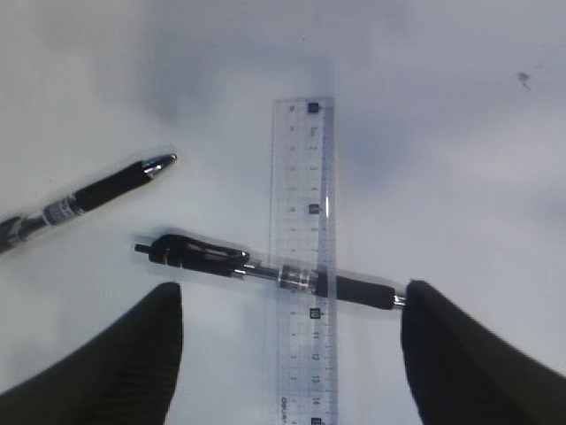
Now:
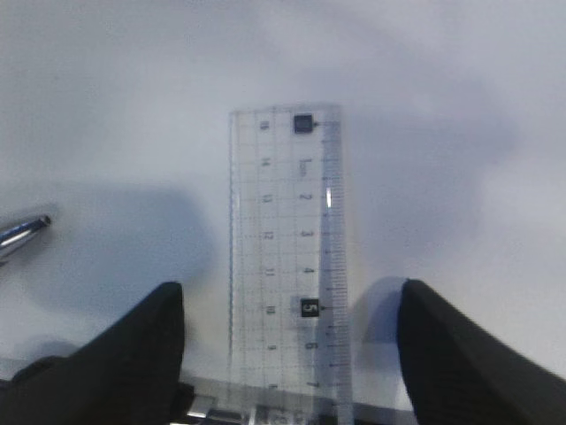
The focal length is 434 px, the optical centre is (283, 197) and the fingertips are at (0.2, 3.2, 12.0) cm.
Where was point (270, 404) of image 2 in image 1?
[290, 262]
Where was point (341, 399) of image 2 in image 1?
[330, 260]
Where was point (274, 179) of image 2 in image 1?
[296, 137]
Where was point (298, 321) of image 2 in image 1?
[307, 216]
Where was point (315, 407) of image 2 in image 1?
[316, 267]
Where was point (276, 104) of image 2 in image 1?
[298, 96]
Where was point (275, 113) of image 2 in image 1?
[298, 101]
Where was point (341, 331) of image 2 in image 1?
[331, 222]
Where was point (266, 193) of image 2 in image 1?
[292, 145]
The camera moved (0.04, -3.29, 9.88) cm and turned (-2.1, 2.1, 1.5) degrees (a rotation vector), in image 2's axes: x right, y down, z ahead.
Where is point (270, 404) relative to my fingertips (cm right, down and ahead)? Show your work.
In image 1: (290, 262)
Lens distortion: small
With the camera's turn undone = (290, 262) rotated by (2.1, -2.1, -1.5) degrees = (276, 246)
Disparity in y = 246 - 404 = -158 px
Pixels from centre = 246 - 197 = 49 px
Depth = (focal length · move down - pixels from centre · move ahead) / disparity = (434 · (-3.29) - 49 · 9.88) / (-158) = (-1427.86 - 484.12) / (-158) = -1911.98 / (-158) = 12.1 cm
Right of the camera = (x - centre x) · depth / focal length = (270 - 283) · 12.1 / 434 = -0.4 cm
Down from the camera = (y - centre y) · depth / focal length = (404 - 197) · 12.1 / 434 = 5.8 cm
Offset = (right, down, depth) - fingertips = (-0.4, 5.8, 12.1) - (0.2, 3.2, 12.0) = (-0.6, 2.6, 0.1) cm
Would the fingertips close on that exact spot? no
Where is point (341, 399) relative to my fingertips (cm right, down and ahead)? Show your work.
In image 1: (330, 260)
Lens distortion: small
With the camera's turn undone = (330, 260) rotated by (2.1, -2.1, -1.5) degrees = (315, 243)
Disparity in y = 243 - 399 = -156 px
Pixels from centre = 243 - 197 = 46 px
Depth = (focal length · move down - pixels from centre · move ahead) / disparity = (434 · (-3.29) - 46 · 9.88) / (-156) = (-1427.86 - 454.48) / (-156) = -1882.34 / (-156) = 12.1 cm
Right of the camera = (x - centre x) · depth / focal length = (341 - 283) · 12.1 / 434 = 1.6 cm
Down from the camera = (y - centre y) · depth / focal length = (399 - 197) · 12.1 / 434 = 5.6 cm
Offset = (right, down, depth) - fingertips = (1.6, 5.6, 12.1) - (0.2, 3.2, 12.0) = (1.4, 2.4, 0.1) cm
Would the fingertips close on that exact spot? no
